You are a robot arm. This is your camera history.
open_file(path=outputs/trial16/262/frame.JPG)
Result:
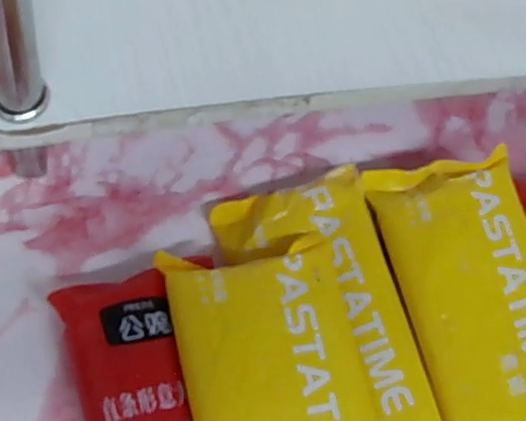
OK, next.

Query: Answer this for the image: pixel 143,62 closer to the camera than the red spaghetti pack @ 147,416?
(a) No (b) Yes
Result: a
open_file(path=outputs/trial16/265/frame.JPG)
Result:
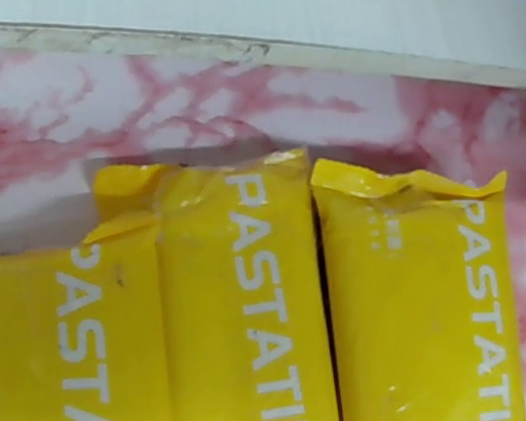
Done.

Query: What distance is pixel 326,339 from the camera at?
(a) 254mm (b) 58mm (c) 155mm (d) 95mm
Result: a
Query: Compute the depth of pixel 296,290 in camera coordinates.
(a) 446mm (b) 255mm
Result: b
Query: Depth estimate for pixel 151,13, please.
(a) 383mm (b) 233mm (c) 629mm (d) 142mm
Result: b
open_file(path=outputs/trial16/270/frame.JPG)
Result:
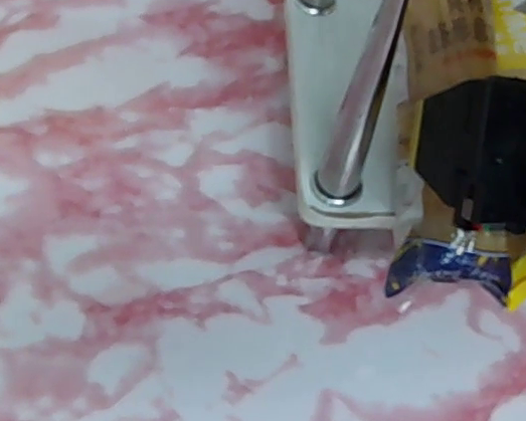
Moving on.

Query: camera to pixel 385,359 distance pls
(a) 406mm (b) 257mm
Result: a
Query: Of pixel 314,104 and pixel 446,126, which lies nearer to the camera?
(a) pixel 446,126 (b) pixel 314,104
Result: a
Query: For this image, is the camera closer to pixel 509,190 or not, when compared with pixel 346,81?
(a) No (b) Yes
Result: b
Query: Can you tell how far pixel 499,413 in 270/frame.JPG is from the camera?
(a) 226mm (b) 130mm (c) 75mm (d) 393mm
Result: d
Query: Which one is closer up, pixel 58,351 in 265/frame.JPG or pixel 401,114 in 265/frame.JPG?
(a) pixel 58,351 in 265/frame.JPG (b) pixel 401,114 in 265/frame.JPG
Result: a
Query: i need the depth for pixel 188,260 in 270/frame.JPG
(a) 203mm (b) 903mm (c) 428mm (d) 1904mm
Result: c
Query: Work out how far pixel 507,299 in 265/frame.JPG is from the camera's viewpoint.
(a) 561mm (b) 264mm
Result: b
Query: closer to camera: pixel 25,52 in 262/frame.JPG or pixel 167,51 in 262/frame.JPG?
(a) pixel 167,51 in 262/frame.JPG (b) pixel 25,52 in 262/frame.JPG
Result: b
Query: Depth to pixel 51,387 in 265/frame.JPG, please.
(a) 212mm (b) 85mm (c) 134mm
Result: a
